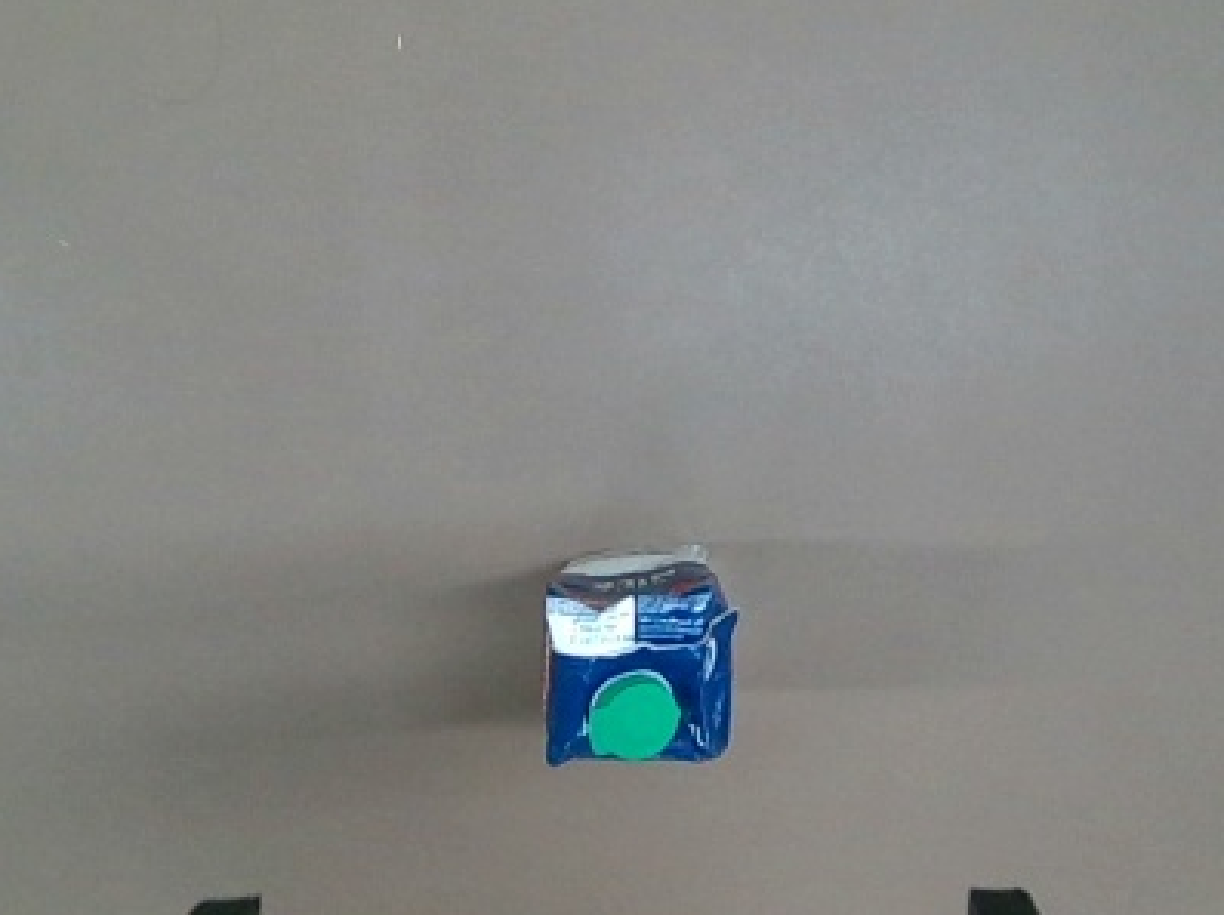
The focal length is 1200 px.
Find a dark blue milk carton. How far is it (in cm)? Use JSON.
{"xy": [636, 620], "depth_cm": 44.4}
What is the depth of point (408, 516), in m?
0.634
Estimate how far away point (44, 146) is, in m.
0.612
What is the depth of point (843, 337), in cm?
62.7
